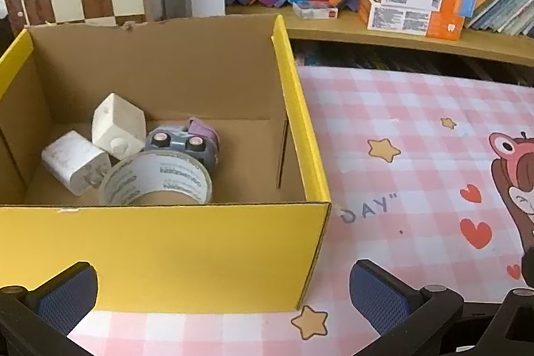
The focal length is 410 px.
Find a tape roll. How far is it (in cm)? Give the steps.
Location: (144, 173)
Edges: (104, 179), (209, 176)
Span in pixels = √((209 - 104)² + (179 - 176)²) = 105 px
Physical span ≈ 7.9 cm
Distance from the camera = focal length · physical span / span in pixels = 410 · 7.9 / 105 = 30.8 cm
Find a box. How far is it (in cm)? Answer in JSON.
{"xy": [243, 232], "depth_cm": 19.6}
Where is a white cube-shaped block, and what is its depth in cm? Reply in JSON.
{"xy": [117, 122], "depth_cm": 34.1}
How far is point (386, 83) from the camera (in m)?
0.47
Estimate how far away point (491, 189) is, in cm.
34.1
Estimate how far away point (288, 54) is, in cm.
27.9
